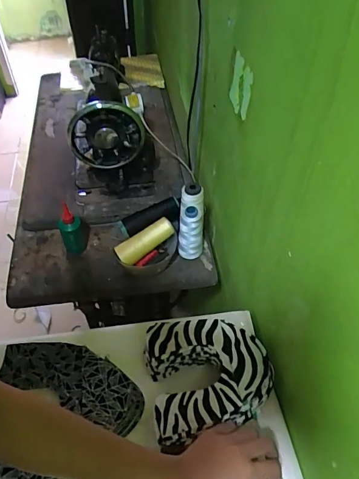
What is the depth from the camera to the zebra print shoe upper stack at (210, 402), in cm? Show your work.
Opposite edges: (178, 321), (178, 454)
Actual size across the line of sight ≈ 18.8 cm
Size in the image = 454 - 321 = 133 px
Focal length ≈ 380 px
Depth = focal length * actual size / size in the image = 380 * 18.8 / 133 = 53.7 cm
